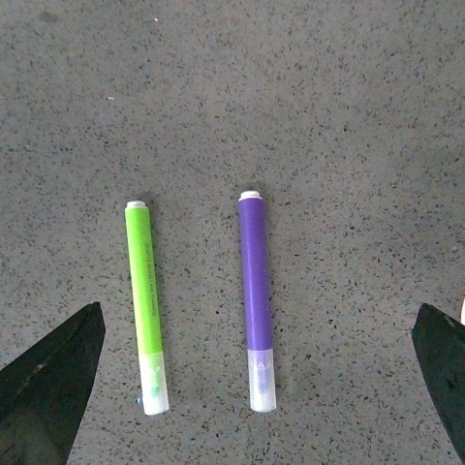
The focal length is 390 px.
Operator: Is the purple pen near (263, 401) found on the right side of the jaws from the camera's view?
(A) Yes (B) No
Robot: (A)
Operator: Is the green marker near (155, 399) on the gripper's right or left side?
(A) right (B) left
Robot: (B)
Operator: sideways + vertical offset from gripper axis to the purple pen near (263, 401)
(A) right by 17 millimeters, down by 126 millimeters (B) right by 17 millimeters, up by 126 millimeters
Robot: (A)
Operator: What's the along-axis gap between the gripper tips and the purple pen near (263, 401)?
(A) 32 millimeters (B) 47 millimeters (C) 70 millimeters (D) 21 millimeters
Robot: (C)
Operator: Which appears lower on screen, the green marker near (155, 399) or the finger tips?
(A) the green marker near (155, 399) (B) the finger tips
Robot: (A)
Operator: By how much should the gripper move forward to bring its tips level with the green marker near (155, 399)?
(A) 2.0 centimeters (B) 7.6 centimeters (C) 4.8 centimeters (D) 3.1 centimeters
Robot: (B)
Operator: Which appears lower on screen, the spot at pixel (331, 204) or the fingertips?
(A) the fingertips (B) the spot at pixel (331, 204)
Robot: (A)
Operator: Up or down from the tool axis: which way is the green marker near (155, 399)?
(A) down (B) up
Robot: (A)
